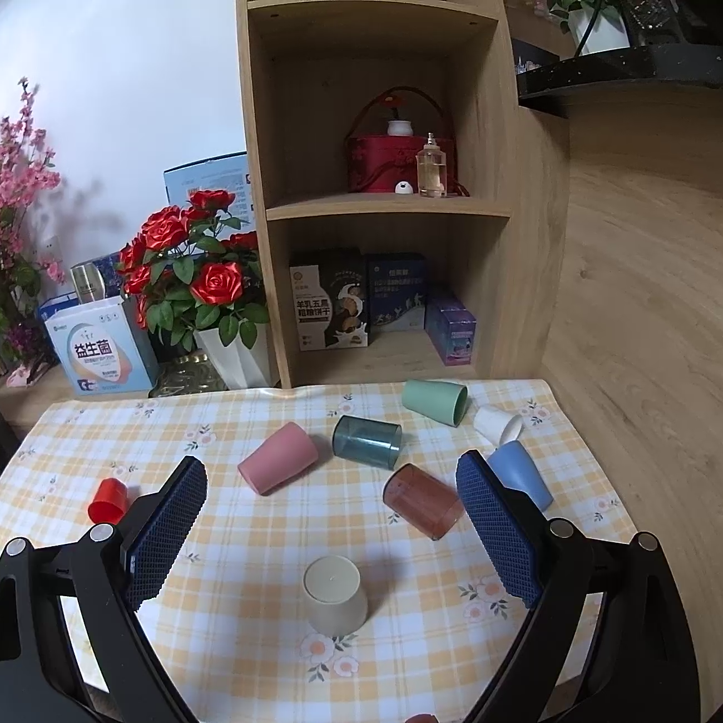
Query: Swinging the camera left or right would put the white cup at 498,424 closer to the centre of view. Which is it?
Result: right
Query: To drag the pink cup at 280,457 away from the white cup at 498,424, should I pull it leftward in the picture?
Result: yes
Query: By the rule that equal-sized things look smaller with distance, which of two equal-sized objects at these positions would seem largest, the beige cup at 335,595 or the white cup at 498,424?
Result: the beige cup
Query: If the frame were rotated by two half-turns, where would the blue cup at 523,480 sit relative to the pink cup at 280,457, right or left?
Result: right
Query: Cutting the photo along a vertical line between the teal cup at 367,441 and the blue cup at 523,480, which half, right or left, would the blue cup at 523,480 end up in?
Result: right
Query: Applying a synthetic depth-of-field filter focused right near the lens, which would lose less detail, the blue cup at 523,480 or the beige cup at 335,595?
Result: the beige cup
